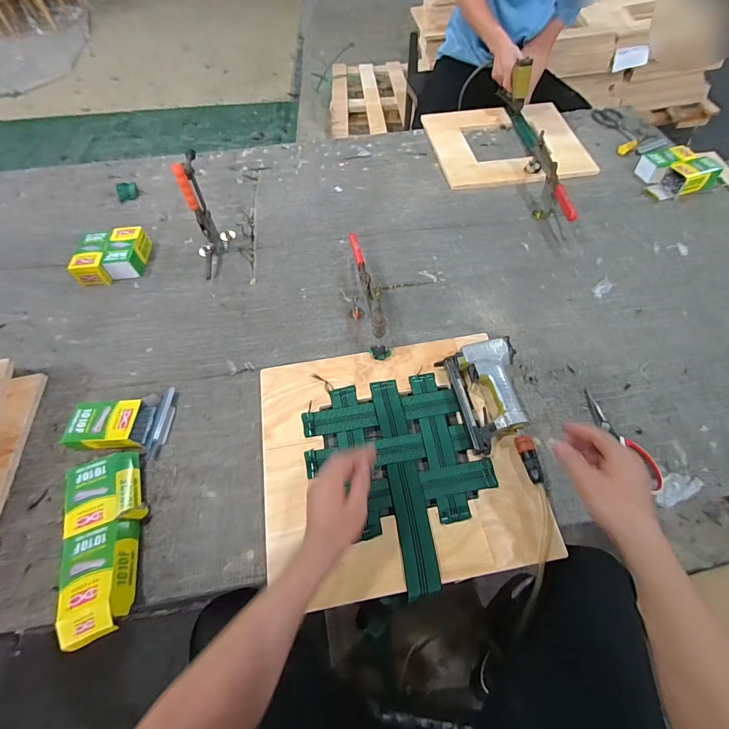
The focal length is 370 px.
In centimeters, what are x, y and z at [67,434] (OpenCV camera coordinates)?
(-47.8, 11.4, 64.4)

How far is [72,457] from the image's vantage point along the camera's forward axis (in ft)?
2.15

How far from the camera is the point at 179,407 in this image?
70.1 centimetres

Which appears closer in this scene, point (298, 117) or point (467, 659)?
point (467, 659)

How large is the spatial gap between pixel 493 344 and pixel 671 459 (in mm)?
336

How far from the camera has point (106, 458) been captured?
0.64 m

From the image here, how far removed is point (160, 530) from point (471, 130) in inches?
51.56

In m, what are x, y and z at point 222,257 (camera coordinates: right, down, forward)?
(-0.330, -0.251, 0.914)

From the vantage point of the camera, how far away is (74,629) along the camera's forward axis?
0.50 metres

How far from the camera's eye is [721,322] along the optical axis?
0.70 metres

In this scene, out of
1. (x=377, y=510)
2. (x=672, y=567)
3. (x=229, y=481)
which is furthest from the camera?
(x=229, y=481)

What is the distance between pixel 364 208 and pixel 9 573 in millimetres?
974

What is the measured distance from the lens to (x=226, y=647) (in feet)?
1.24

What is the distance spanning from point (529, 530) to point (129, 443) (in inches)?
25.54

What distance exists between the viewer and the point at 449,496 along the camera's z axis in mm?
560

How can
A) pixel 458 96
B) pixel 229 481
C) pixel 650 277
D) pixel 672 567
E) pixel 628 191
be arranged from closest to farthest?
1. pixel 672 567
2. pixel 229 481
3. pixel 650 277
4. pixel 628 191
5. pixel 458 96

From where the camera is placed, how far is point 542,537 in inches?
20.23

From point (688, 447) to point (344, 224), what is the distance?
855 mm

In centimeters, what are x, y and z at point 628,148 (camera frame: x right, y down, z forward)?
(76.9, -62.7, 104.3)

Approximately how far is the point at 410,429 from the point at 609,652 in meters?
0.40

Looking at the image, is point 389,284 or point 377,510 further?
point 389,284

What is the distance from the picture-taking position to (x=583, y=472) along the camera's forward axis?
424mm

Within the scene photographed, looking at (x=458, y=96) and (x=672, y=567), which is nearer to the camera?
(x=672, y=567)
